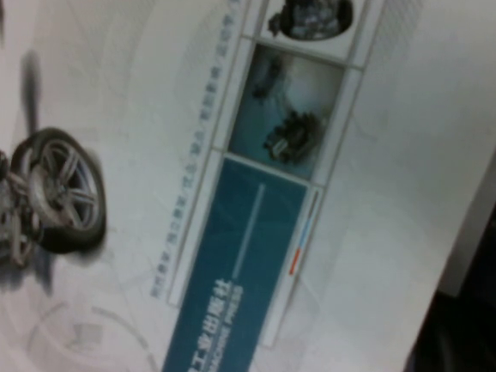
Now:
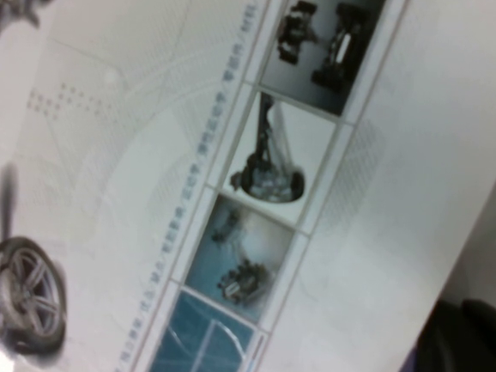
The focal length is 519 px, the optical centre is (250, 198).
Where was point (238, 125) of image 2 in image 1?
out of view
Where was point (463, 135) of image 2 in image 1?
out of view
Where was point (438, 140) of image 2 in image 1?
out of view
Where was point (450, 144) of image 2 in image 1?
out of view
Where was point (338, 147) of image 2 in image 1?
out of view
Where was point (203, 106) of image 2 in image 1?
out of view
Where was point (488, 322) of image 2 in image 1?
on the gripper
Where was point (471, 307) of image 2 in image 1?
on the gripper
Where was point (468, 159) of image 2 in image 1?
out of view
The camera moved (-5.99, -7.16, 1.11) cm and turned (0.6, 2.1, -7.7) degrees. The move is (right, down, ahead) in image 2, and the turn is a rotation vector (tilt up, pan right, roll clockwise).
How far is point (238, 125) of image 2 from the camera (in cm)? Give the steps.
In image 1: out of view, so can't triangulate
Depth ~ 17.9 cm
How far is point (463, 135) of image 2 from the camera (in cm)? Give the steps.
In image 1: out of view, so can't triangulate
Depth ~ 15.1 cm
